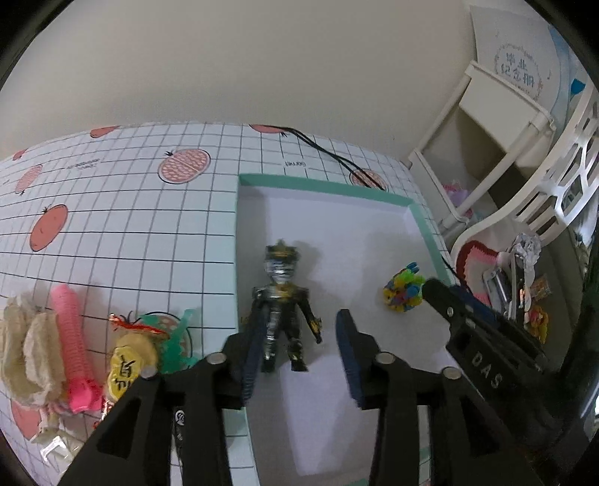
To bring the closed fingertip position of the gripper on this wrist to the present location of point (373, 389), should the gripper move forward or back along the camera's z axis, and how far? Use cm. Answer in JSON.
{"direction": "back", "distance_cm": 6.6}

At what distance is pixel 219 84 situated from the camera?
0.24 meters

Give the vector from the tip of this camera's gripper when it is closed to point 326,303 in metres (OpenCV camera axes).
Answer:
(0.025, 0.010, 0.070)

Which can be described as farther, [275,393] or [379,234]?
[379,234]

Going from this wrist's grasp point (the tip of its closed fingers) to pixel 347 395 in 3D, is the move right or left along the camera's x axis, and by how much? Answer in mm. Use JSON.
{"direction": "right", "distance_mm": 42}

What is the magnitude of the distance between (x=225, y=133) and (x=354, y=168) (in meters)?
0.20

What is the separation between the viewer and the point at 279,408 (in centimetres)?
14.5

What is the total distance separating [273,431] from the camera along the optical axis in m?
0.13

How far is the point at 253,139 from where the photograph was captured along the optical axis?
11.50 inches

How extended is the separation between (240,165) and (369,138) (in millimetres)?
225

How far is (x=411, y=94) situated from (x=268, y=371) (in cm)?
38.7

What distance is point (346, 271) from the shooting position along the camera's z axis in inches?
8.76

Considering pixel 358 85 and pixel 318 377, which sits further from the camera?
pixel 358 85

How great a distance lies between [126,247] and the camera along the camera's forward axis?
169mm

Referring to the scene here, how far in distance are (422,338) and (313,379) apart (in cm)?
12.8

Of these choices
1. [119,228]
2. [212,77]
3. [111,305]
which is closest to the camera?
[111,305]

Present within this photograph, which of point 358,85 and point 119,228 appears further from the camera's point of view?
point 358,85

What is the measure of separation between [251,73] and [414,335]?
37.2cm

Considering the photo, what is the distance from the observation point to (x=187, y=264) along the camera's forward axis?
182 mm

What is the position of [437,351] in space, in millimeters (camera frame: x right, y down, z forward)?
(154, 110, 204)

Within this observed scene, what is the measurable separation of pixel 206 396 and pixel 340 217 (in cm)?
23.4

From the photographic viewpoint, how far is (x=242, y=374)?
0.07 meters

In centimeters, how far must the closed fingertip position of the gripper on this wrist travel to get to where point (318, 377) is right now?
7.6

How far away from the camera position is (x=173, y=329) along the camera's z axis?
0.492ft

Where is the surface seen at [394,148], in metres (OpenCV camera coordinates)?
(0.173, -0.187, 0.355)

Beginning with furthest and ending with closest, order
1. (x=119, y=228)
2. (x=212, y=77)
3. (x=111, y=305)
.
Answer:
1. (x=212, y=77)
2. (x=119, y=228)
3. (x=111, y=305)

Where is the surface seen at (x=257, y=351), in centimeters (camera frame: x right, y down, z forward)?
(-1.7, 4.2, 8.8)
